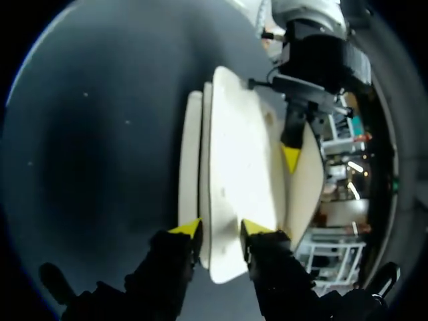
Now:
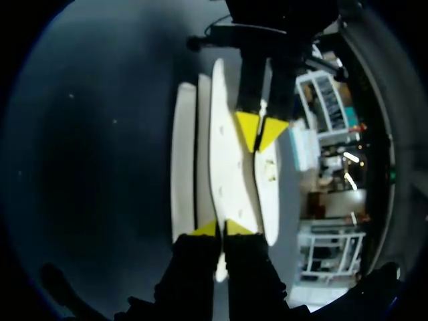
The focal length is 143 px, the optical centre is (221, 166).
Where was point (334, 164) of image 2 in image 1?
[338, 173]
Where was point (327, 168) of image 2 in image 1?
[331, 177]
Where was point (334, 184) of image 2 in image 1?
[337, 193]
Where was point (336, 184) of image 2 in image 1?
[338, 194]
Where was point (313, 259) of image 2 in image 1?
[312, 268]
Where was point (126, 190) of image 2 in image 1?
[134, 187]
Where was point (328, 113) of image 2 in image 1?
[334, 121]
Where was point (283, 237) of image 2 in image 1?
hidden
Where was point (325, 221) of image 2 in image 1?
[326, 229]
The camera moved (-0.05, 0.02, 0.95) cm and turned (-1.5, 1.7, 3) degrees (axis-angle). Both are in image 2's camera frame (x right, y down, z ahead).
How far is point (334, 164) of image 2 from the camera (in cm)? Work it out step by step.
Match in image 1: (338, 173)
Lens distortion: too large to triangulate
Depth ≈ 338.3 cm
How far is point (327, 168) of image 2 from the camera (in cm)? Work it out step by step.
Match in image 1: (331, 177)
Lens distortion: too large to triangulate
Depth ≈ 359.3 cm
